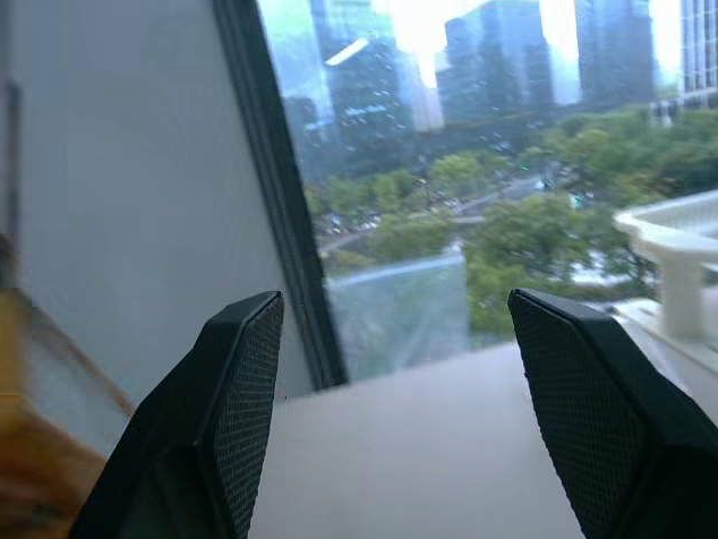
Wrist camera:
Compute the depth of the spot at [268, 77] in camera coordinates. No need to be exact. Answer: About 0.75 m.
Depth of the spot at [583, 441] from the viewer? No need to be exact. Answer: About 0.07 m.
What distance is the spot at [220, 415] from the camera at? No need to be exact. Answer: About 0.06 m.
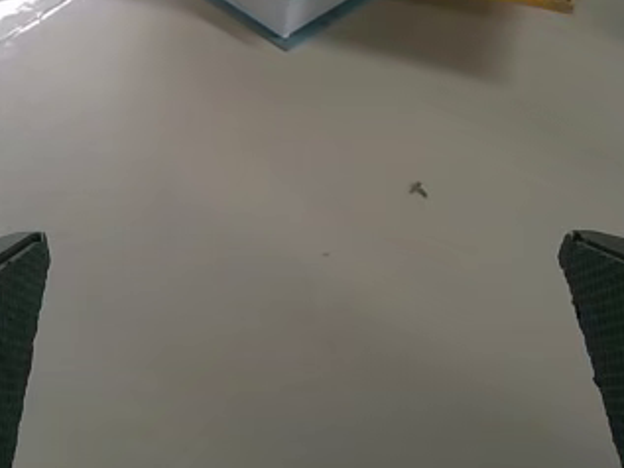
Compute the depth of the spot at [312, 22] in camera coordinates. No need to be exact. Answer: About 0.36 m.
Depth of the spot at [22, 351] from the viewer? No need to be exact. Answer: About 0.09 m.
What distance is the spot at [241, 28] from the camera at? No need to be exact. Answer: About 0.35 m.
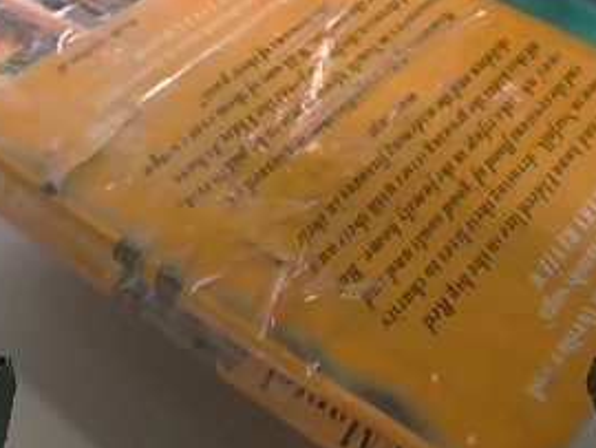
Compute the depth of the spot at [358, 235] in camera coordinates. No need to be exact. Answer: About 0.21 m.
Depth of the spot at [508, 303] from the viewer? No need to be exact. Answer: About 0.20 m.
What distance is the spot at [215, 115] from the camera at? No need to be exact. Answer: About 0.23 m.
